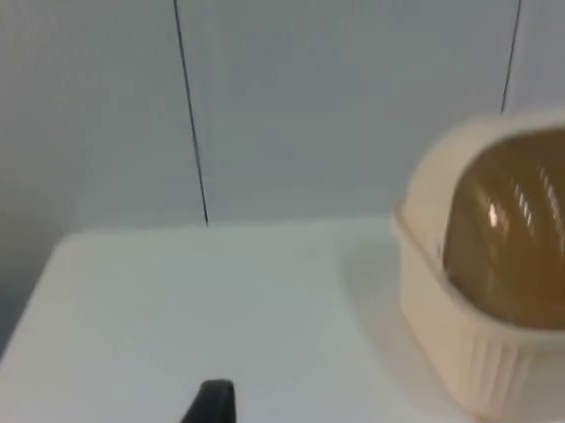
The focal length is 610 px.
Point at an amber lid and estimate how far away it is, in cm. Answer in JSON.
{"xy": [515, 234], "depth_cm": 50.0}
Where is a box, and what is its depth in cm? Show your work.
Pixel: (470, 340)
Opposite edges: (480, 118), (480, 420)
Size in pixels = 420 - 118 = 302 px
Physical size ≈ 27.0 cm
Depth = focal length × physical size / size in pixels = 610 × 27.0 / 302 = 54.5 cm
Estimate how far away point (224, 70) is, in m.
0.750
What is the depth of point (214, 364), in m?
0.639
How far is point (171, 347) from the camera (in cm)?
66.6
